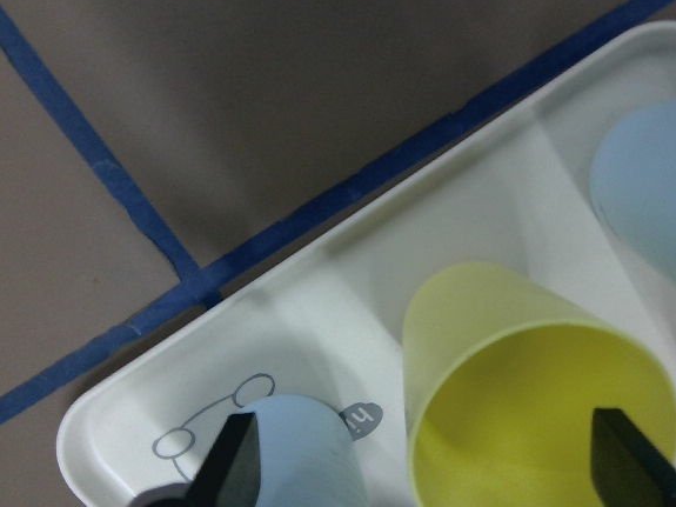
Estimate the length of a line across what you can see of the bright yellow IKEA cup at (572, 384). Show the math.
Actual size ≈ 7.1 cm
Opposite edges: (406, 384), (671, 384)
Apparent size = 671 - 406 = 265 px
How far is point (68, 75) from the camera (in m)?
0.19
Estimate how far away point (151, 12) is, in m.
0.19
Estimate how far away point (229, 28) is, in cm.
19.4
